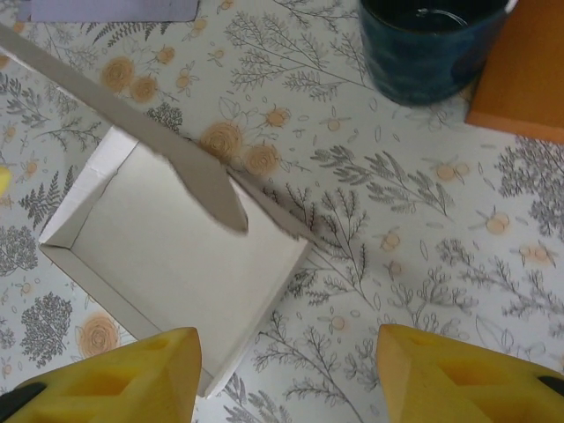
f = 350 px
The distance between the camera and point 232,105 comes out to 30.0 cm.
The distance between the lens and point 246,198 is 27.8 cm.
The distance between the camera and point 352,159 comes out to 26.1 cm.
The z-distance from the camera to point 229,381 is 25.3 cm.
Along the camera's viewing axis, point 150,283 is 28.6 cm out.
Of the pair point 471,102 and point 165,371, the one farther out is point 471,102.
